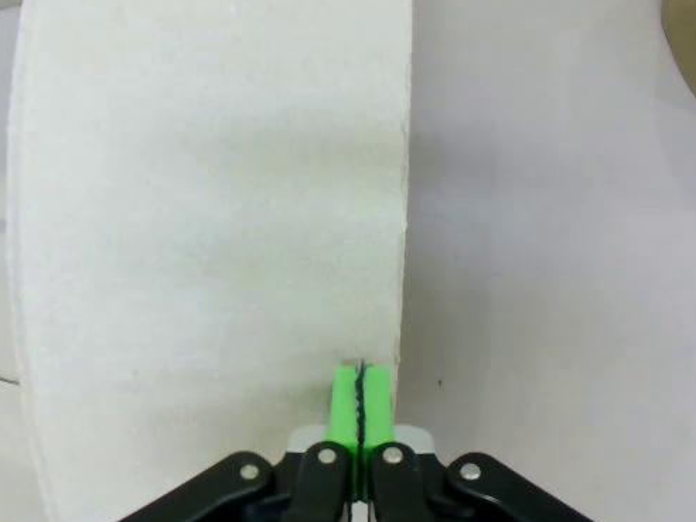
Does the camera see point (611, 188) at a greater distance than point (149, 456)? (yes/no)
yes
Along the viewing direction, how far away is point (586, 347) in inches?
approximately 9.6 in
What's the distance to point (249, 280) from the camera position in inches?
approximately 5.3 in
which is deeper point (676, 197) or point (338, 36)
point (676, 197)
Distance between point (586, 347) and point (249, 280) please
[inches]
approximately 7.4 in
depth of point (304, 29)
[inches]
approximately 5.0 in
